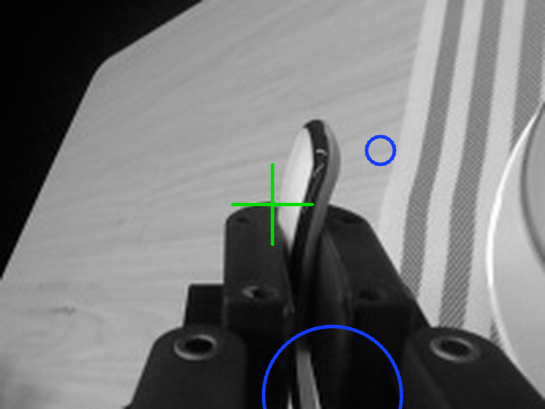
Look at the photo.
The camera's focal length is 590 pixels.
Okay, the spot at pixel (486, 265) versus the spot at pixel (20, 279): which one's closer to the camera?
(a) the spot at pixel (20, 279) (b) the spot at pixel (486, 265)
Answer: b
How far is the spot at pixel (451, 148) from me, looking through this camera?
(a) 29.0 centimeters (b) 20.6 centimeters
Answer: a
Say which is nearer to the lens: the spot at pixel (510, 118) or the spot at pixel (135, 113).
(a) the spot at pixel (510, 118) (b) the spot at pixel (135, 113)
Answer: a
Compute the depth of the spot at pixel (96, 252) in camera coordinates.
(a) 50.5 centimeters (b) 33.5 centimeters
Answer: a
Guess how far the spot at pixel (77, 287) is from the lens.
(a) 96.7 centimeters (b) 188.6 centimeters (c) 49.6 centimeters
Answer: c
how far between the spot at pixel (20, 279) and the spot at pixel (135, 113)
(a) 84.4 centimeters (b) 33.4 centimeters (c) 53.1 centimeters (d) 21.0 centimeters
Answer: d
